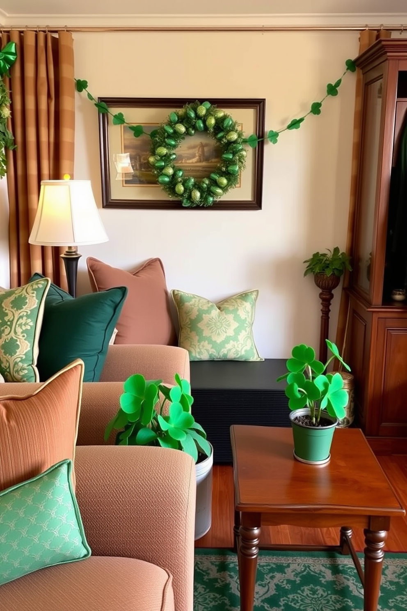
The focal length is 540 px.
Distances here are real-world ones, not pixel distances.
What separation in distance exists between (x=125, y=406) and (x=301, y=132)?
2.00m

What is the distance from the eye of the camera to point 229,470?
2.69m

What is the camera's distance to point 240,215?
305 centimetres

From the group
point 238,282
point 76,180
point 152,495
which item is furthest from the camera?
point 238,282

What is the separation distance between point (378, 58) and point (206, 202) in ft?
3.56

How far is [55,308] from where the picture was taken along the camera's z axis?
6.85 ft

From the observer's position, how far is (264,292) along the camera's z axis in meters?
3.15

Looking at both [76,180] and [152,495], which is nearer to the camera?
[152,495]

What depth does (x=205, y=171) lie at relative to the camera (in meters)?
2.97

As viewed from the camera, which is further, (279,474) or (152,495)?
(279,474)

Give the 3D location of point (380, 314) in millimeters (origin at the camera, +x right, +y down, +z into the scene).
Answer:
(879, 46, 2680)

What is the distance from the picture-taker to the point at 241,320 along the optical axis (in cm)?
295

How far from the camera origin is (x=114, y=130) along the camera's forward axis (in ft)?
9.69

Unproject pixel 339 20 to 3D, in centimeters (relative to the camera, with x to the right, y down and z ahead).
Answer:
(72, -150, 284)

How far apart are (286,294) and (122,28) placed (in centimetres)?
168

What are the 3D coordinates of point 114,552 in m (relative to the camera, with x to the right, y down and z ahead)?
(-0.23, 0.63, 1.37)

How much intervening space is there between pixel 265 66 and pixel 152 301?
1393mm

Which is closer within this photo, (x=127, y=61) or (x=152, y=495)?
(x=152, y=495)

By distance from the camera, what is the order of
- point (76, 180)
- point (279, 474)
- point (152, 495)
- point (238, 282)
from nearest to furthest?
1. point (152, 495)
2. point (279, 474)
3. point (76, 180)
4. point (238, 282)

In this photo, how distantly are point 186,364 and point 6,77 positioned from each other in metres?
1.80

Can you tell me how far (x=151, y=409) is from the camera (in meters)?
1.60

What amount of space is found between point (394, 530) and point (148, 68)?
2.53 meters

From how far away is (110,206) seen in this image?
3.03 m
